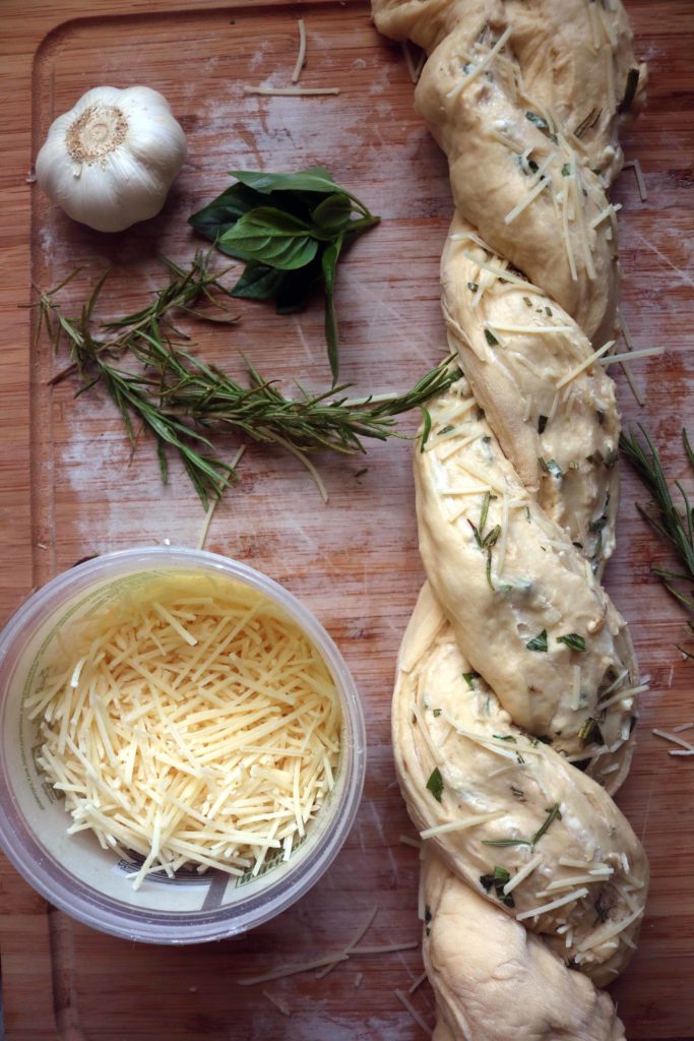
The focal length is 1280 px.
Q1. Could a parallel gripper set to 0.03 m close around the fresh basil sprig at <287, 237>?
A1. No.

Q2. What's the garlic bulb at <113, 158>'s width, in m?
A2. 0.051 m.

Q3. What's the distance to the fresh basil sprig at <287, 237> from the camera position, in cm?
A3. 44.5 cm.

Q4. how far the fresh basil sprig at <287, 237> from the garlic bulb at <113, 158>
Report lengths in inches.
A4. 2.6 in.

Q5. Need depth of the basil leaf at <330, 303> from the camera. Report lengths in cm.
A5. 44.0 cm.

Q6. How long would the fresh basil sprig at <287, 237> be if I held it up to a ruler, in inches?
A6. 3.1 in.

